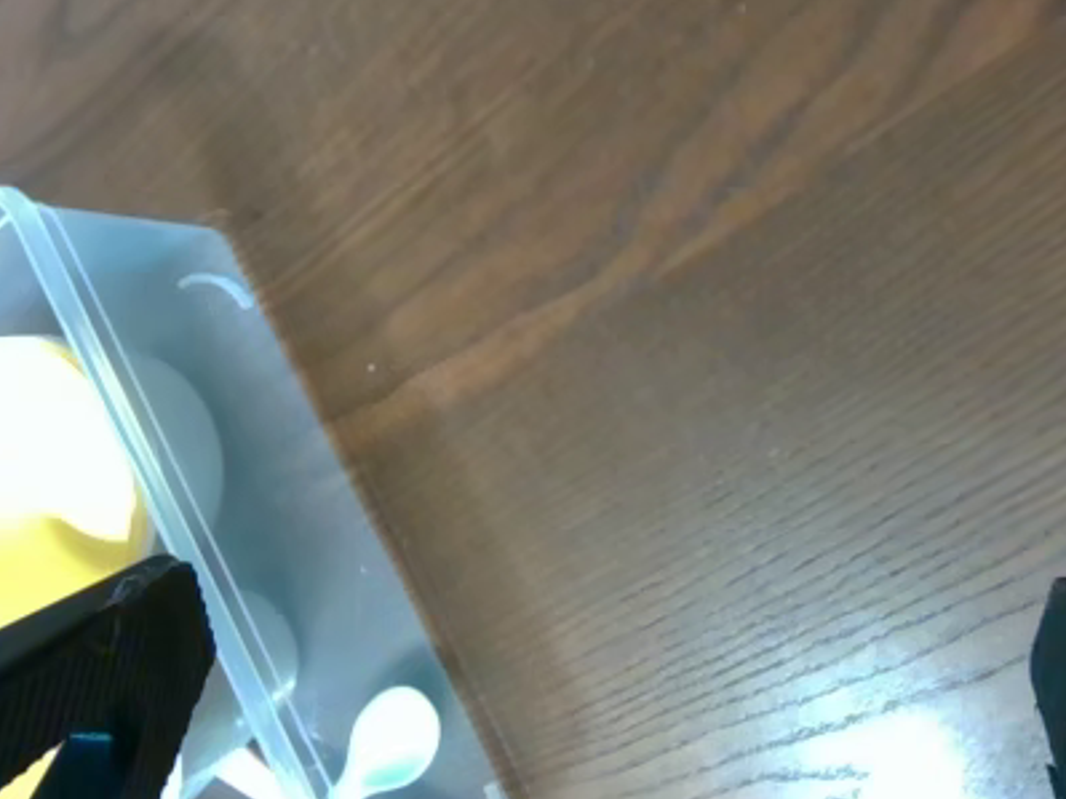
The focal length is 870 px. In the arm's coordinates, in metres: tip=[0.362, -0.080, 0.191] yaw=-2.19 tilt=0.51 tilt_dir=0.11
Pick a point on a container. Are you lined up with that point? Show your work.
Container: at (150, 263)
Where the gripper would land: (824, 399)
Error right in the image ≈ -0.262 m
Error up in the image ≈ 0.043 m
Image right, in the arm's axes = (cos(yaw), sin(yaw)) = (cos(-2.19), sin(-2.19)) = (-0.580, -0.814)
Image up, in the arm's axes = (-sin(yaw), cos(yaw)) = (0.814, -0.580)
Move = error right × image right + error up × image up = -0.262 × (-0.580, -0.814) + 0.043 × (0.814, -0.580) = (0.187, 0.188) m
Goal = tip + move = (0.362, -0.080) + (0.187, 0.188) = (0.549, 0.108) m
Length of the move = √(0.187² + 0.188²) = 0.265 m
Lined up (within 0.02 m)? 0.265 ≥ 0.02, so no
